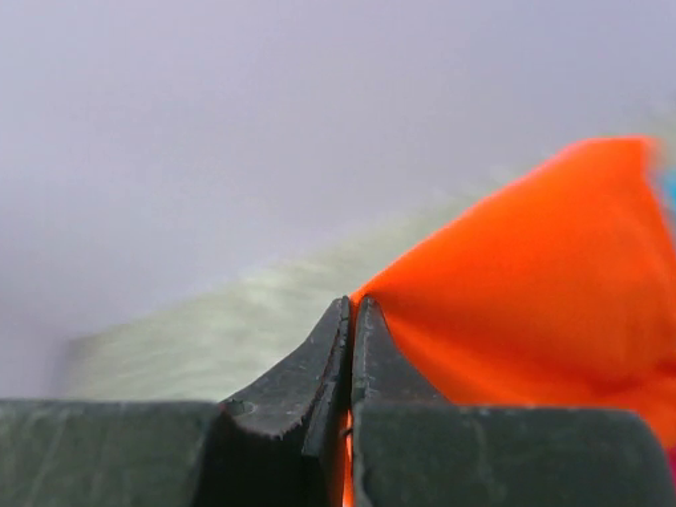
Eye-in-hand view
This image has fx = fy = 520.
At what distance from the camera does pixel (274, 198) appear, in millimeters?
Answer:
About 793 mm.
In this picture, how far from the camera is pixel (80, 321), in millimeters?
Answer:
About 1046 mm.
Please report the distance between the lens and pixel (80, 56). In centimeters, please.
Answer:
About 60.6 cm.
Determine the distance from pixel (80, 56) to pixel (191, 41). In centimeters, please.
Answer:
About 12.9 cm.
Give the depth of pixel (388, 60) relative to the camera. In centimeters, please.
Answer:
About 61.6 cm.
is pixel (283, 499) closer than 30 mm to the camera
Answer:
No.
